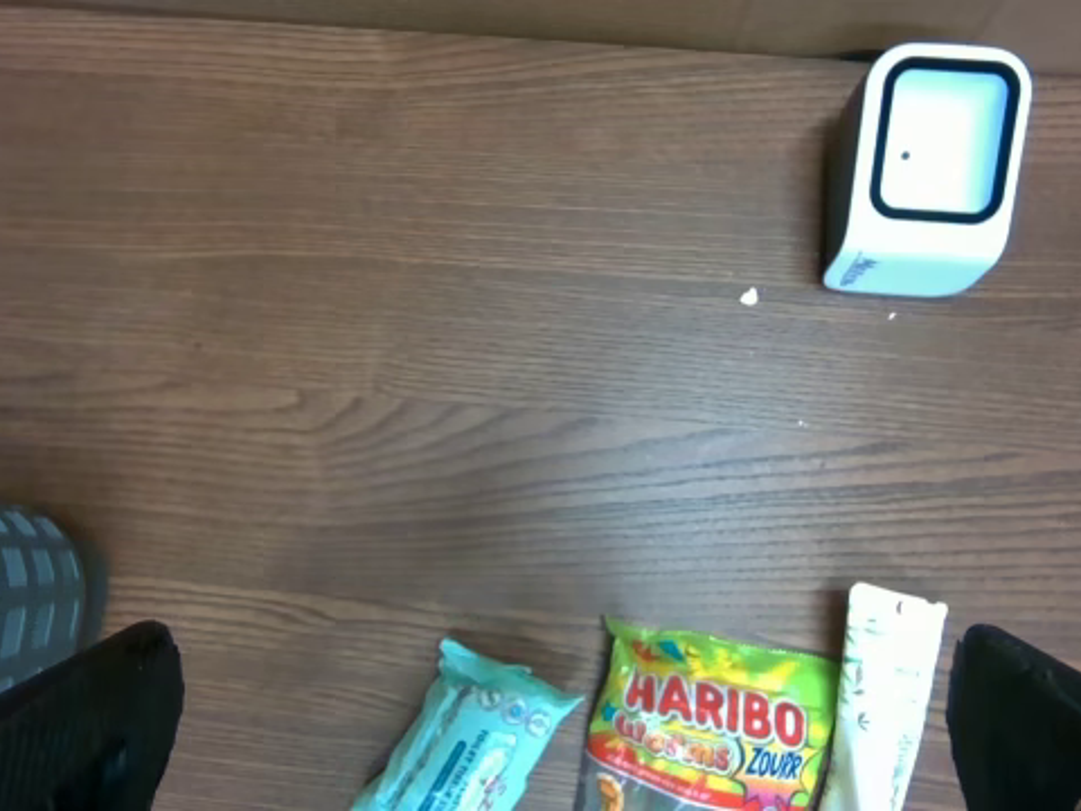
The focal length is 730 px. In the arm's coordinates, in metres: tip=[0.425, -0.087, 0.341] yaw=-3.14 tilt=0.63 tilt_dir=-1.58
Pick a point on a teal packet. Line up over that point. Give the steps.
Teal packet: at (494, 710)
Going straight down, the gripper lands at: (545, 568)
Offset right in the picture ≈ -0.027 m
Offset up in the picture ≈ -0.074 m
Picture right, in the arm's axes = (cos(yaw), sin(yaw)) = (cos(-3.14), sin(-3.14)) = (-1.000, -0.002)
Picture up, in the arm's axes = (-sin(yaw), cos(yaw)) = (0.002, -1.000)
Move = offset right × picture right + offset up × picture up = -0.027 × (-1.000, -0.002) + (-0.074) × (0.002, -1.000) = (0.027, 0.074) m
New position = tip + move = (0.425, -0.087) + (0.027, 0.074) = (0.452, -0.013) m
Length of the move = √(0.027² + 0.074²) = 0.079 m
Lined up before the move (within 0.02 m)? 0.079 ≥ 0.02, so no
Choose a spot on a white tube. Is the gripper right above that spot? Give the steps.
White tube: at (895, 620)
Going straight down, the gripper lands at: (545, 568)
Offset right in the picture ≈ 0.192 m
Offset up in the picture ≈ -0.025 m
Picture right, in the arm's axes = (cos(yaw), sin(yaw)) = (cos(-3.14), sin(-3.14)) = (-1.000, -0.002)
Picture up, in the arm's axes = (-sin(yaw), cos(yaw)) = (0.002, -1.000)
Move = offset right × picture right + offset up × picture up = 0.192 × (-1.000, -0.002) + (-0.025) × (0.002, -1.000) = (-0.192, 0.025) m
New position = tip + move = (0.425, -0.087) + (-0.192, 0.025) = (0.233, -0.062) m
Length of the move = √((-0.192)² + 0.025²) = 0.194 m
Lined up (within 0.02 m)? 0.194 ≥ 0.02, so no
